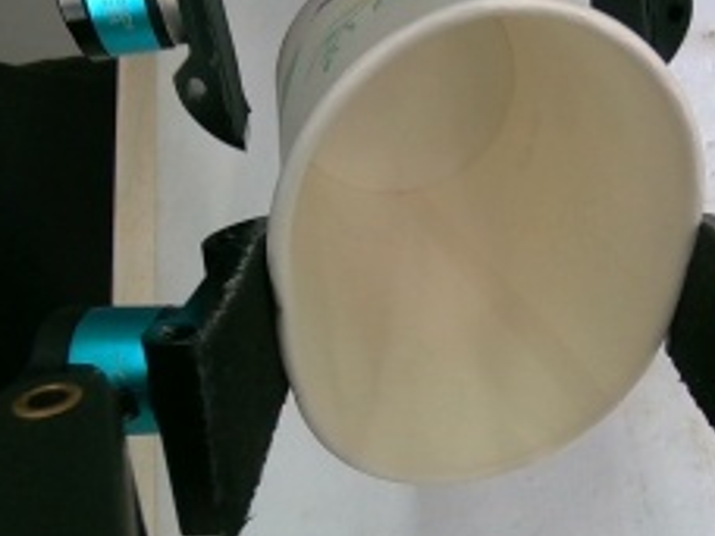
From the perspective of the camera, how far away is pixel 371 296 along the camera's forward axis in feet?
0.454

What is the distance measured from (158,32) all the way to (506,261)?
0.081m

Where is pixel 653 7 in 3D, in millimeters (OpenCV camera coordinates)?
(54, -48, 121)

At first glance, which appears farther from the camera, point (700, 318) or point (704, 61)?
point (704, 61)

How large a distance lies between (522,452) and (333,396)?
3.5cm

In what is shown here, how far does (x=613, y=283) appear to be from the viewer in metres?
0.119

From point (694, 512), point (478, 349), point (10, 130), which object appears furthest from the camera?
point (10, 130)

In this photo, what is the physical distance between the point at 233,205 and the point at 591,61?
149mm

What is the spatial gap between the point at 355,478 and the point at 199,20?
0.431 ft

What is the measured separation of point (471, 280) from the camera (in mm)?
148

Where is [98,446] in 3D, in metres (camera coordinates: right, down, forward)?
(-0.025, 0.017, 0.067)

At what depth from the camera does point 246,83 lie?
0.247 meters

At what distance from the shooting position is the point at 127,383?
0.278ft

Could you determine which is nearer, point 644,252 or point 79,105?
point 644,252

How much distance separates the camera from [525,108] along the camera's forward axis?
14.7cm

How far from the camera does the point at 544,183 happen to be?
0.460ft

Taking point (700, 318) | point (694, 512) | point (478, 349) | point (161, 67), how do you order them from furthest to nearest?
1. point (161, 67)
2. point (694, 512)
3. point (478, 349)
4. point (700, 318)

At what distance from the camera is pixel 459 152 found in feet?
0.546

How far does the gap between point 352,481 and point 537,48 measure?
129 millimetres

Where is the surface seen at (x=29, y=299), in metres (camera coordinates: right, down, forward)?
(-0.148, 0.015, 0.326)

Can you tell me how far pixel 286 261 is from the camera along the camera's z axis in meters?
0.094

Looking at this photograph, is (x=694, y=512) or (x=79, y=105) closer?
(x=694, y=512)

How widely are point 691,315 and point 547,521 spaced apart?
0.108 meters
